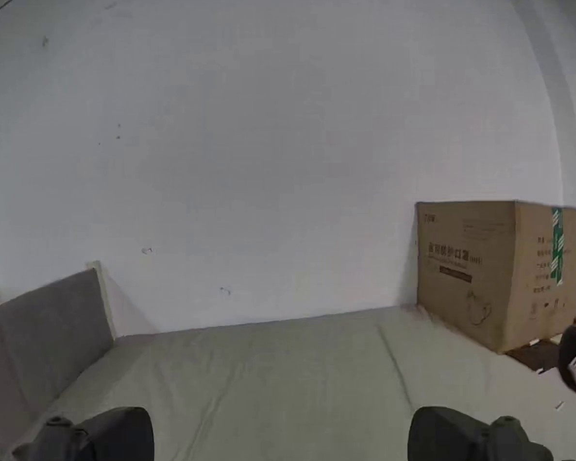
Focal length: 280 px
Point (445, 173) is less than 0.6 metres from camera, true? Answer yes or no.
no

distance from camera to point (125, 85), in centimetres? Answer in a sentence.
Point (125, 85) has a depth from the camera of 109.5 centimetres.

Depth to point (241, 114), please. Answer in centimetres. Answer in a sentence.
Point (241, 114) is at a depth of 116.0 centimetres.

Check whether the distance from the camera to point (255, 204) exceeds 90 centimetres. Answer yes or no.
yes

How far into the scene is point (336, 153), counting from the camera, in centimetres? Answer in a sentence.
In this image, the depth of point (336, 153) is roughly 121.0 centimetres.

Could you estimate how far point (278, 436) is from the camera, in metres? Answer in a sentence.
From the viewpoint of this photo, point (278, 436) is 0.469 metres away.

